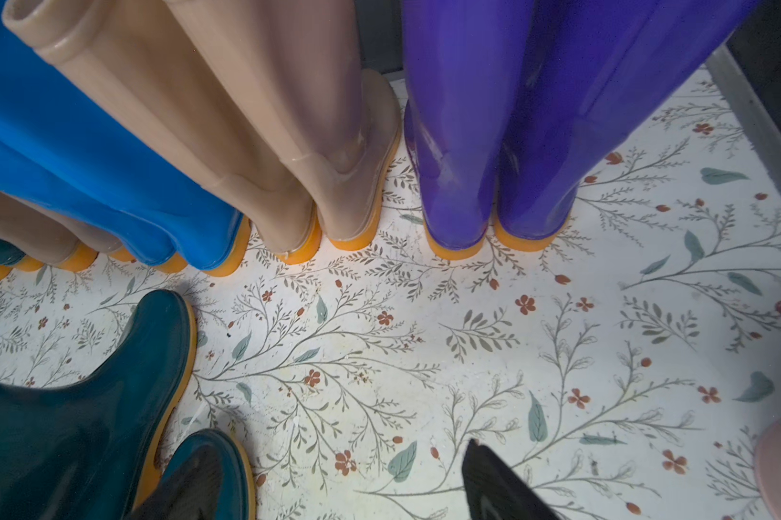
[request] Would moving the gripper leftward in the image take it from the back-corner beige boot at (279, 50) toward the back purple boot at (622, 52)?
[reply] no
[request] To set a cup down right next to the back purple boot at (622, 52), which side of the image should it go on, right or left?
[reply] right
